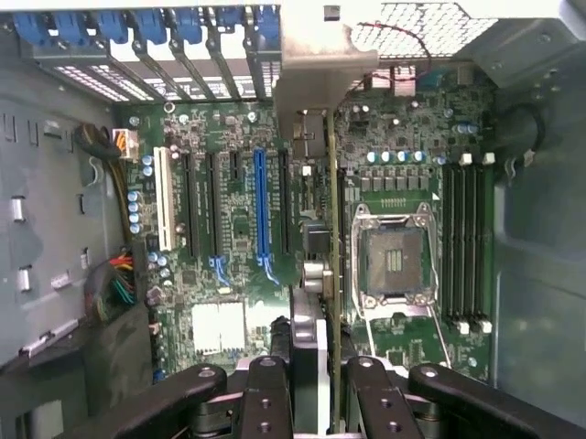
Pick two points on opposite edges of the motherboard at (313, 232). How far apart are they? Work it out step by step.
True span ≈ 31.6 cm
Endpoints: (133, 235), (490, 231)
Span in the image = √((490 - 133)² + (235 - 231)²) = 357 px
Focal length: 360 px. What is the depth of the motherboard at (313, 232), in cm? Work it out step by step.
Distance from the camera = focal length · true span / span in the image = 360 · 31.6 / 357 = 31.9 cm
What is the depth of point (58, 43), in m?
0.193
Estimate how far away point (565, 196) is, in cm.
23.7
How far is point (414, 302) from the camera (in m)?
0.321
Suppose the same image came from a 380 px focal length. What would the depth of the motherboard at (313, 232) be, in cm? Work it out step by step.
Distance from the camera = focal length · true span / span in the image = 380 · 31.6 / 357 = 33.6 cm
